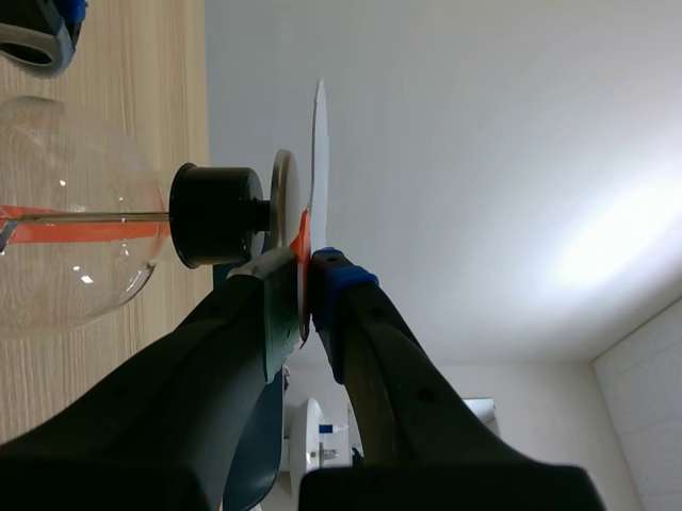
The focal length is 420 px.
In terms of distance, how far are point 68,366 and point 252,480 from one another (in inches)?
16.61

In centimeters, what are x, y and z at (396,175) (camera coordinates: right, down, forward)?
(14.9, -23.7, 126.4)

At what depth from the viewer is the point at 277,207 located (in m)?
0.146

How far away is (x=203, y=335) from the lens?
0.260ft

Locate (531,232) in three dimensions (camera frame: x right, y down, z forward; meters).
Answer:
(0.670, -0.076, 1.516)

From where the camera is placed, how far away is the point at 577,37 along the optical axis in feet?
3.019

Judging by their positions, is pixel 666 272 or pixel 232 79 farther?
pixel 666 272

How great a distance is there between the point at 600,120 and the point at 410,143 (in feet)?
1.670

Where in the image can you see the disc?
(319, 159)

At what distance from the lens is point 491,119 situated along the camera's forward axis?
1102mm

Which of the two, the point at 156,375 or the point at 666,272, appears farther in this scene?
the point at 666,272

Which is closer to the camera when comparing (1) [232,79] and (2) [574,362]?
(1) [232,79]

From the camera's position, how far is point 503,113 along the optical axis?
42.65 inches

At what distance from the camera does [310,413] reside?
2229mm

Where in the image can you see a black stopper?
(213, 213)

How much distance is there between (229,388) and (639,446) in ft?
9.390

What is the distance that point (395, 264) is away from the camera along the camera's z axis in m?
1.677

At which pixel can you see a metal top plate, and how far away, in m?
(282, 198), 0.146 m

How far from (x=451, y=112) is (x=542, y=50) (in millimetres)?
245

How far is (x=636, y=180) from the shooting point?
129.5cm
